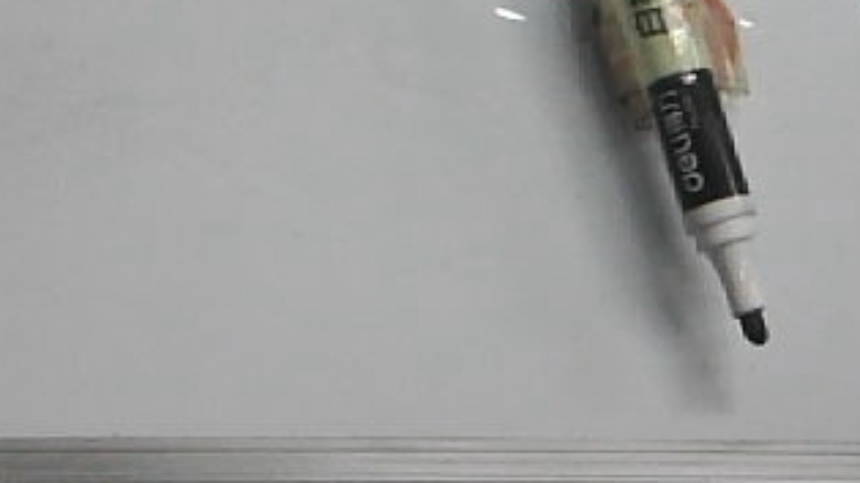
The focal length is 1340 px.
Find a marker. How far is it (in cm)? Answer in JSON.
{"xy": [653, 6], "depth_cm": 28.0}
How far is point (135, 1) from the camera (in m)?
0.299
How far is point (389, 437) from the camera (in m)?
0.280
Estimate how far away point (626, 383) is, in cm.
28.8
